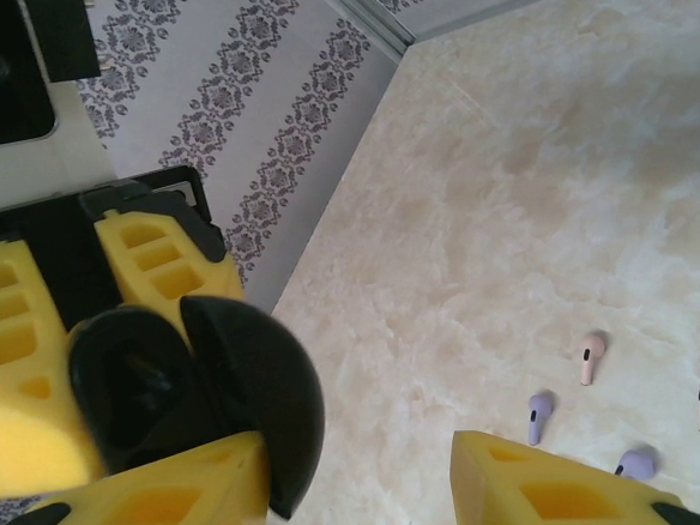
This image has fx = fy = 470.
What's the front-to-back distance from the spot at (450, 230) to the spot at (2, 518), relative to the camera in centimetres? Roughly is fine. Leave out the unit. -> 14
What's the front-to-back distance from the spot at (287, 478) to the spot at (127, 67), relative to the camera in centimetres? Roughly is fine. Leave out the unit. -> 57
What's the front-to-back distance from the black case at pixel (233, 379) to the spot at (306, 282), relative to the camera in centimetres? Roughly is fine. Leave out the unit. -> 61
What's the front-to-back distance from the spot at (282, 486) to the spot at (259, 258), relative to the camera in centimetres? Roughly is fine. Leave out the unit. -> 71
